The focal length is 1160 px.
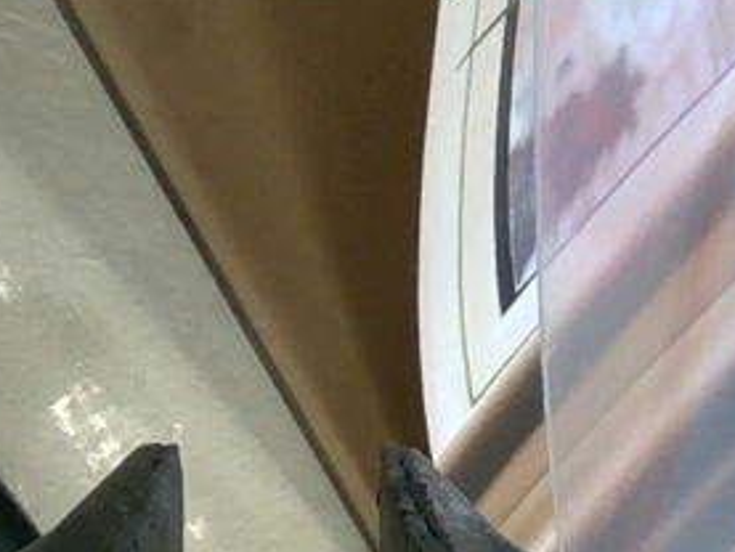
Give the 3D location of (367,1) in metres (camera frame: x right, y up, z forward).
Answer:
(0.000, 0.049, 0.208)

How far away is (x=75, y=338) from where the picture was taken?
0.189 m

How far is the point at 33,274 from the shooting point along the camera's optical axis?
0.184 meters

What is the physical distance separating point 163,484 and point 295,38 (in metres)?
0.100

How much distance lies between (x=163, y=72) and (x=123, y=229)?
27 mm

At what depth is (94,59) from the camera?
184 millimetres

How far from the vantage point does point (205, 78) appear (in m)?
0.193

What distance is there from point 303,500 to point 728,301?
114 millimetres

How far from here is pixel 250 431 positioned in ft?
0.683

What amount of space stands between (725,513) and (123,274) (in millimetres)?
161

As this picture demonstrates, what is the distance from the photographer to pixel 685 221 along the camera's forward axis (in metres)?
0.258

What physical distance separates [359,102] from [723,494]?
0.135m

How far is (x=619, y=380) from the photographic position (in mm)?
252

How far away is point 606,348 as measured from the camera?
0.249 metres

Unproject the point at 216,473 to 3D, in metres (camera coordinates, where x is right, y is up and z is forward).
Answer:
(-0.027, -0.035, 0.205)

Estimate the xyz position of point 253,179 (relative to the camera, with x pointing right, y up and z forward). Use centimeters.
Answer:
(-2.0, 1.7, 20.0)

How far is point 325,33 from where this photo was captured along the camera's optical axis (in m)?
0.204
